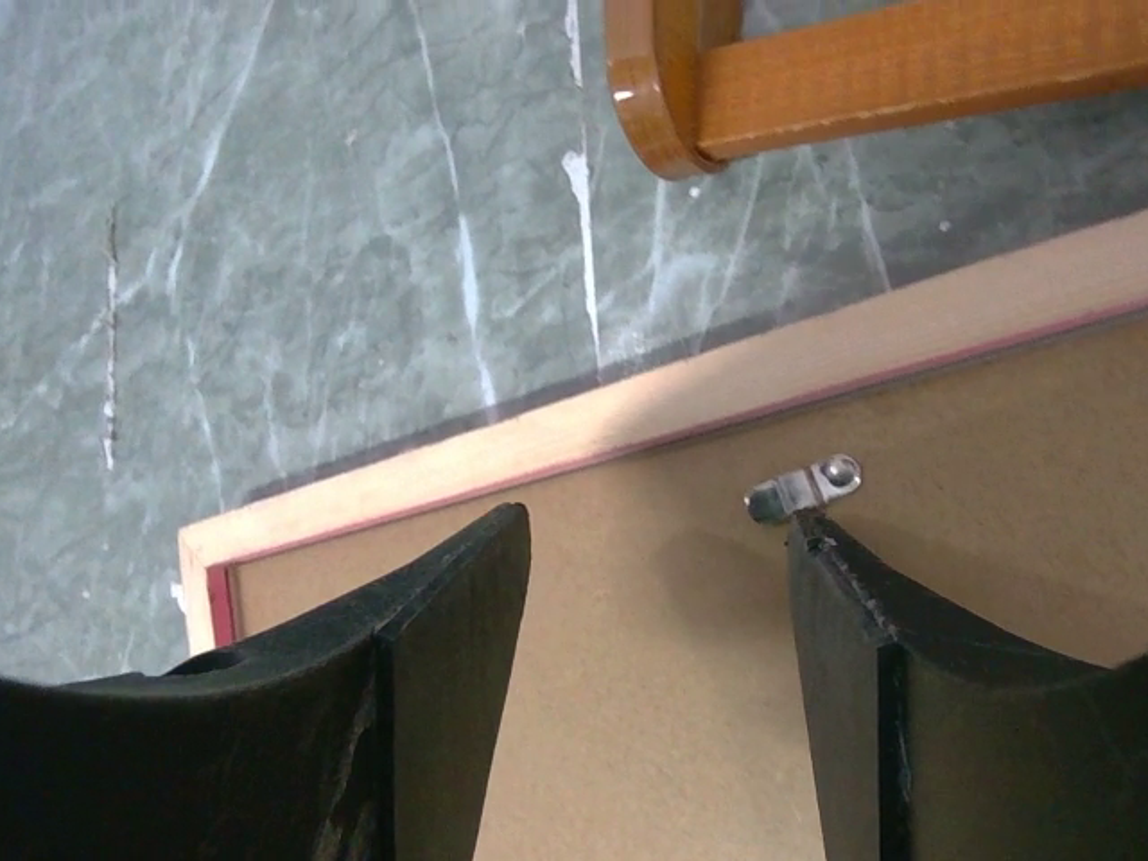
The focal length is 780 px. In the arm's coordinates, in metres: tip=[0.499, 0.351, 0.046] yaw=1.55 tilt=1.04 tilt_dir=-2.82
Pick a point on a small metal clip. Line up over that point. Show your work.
Small metal clip: pixel (799, 492)
Where the gripper would land: (710, 521)
Offset right in the image ≈ 0.021 m
Offset up in the image ≈ 0.006 m
Image right, in the arm's axes = (cos(yaw), sin(yaw)) = (cos(1.55), sin(1.55)) = (0.021, 1.000)
Image up, in the arm's axes = (-sin(yaw), cos(yaw)) = (-1.000, 0.021)
Move = offset right × image right + offset up × image up = 0.021 × (0.021, 1.000) + 0.006 × (-1.000, 0.021) = (-0.006, 0.021) m
Target = tip + move = (0.499, 0.351) + (-0.006, 0.021) = (0.493, 0.372) m
Length of the move = √((-0.006)² + 0.021²) = 0.022 m
Lined up before moving (within 0.02 m)? 0.022 ≥ 0.02, so no
